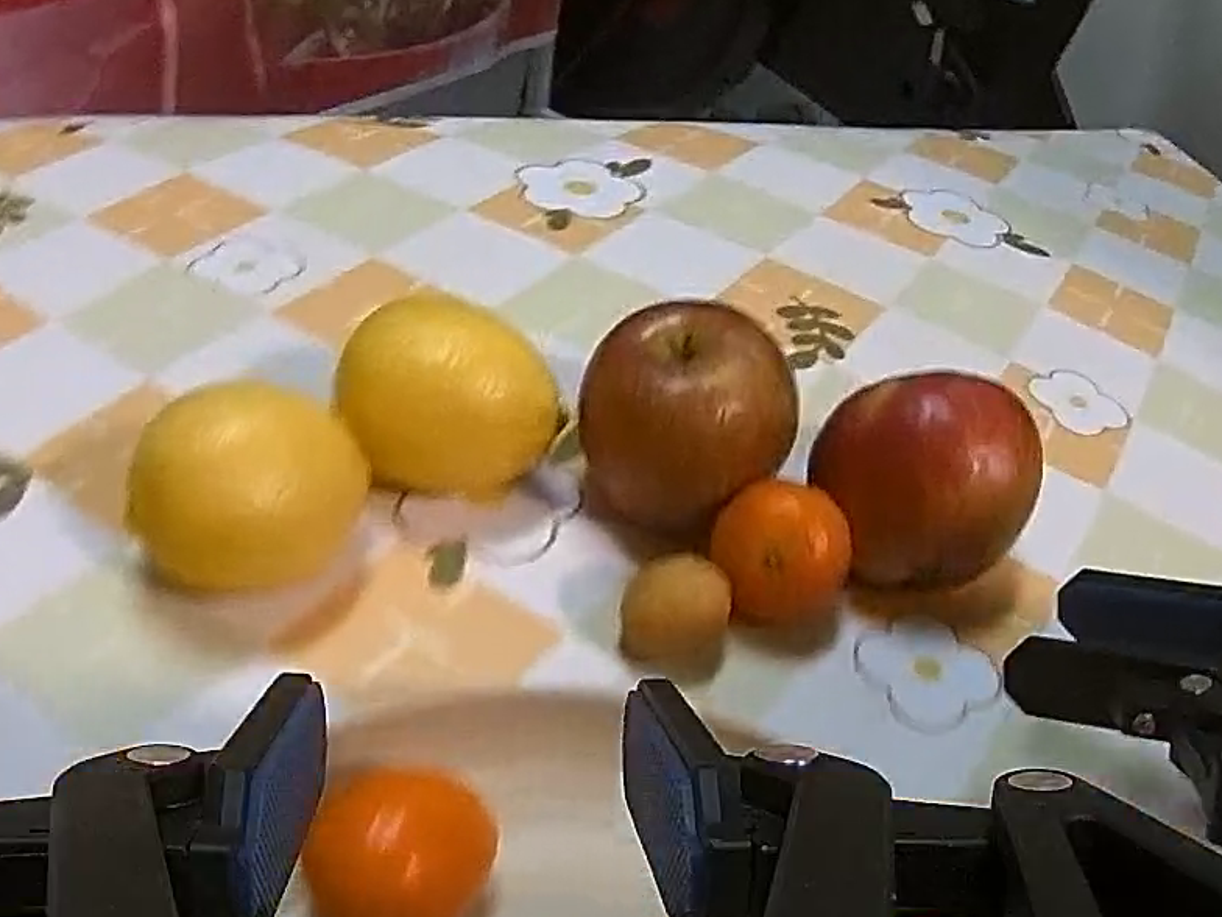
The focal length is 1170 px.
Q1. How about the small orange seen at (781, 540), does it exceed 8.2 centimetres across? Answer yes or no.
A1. No

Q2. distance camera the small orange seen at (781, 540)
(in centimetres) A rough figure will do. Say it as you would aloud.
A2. Twenty-nine centimetres

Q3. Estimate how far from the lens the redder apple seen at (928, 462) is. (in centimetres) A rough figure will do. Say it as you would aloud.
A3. Twenty-nine centimetres

